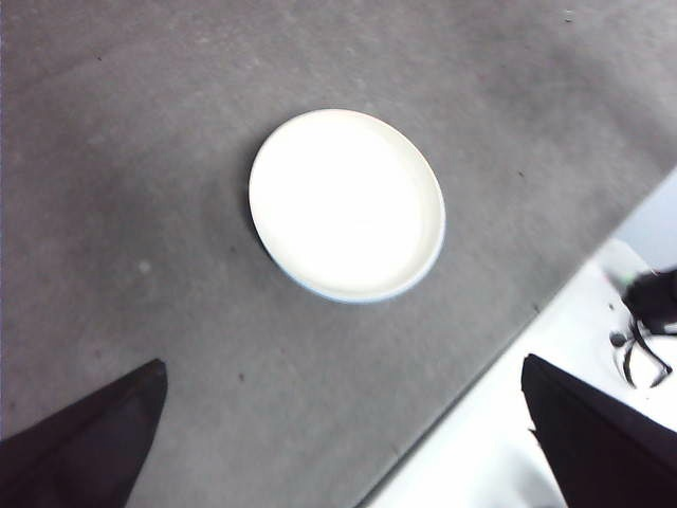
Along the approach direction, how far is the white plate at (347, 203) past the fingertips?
0.387m
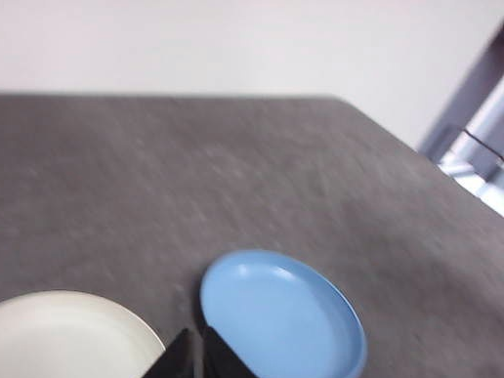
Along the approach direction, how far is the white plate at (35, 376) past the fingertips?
0.228m
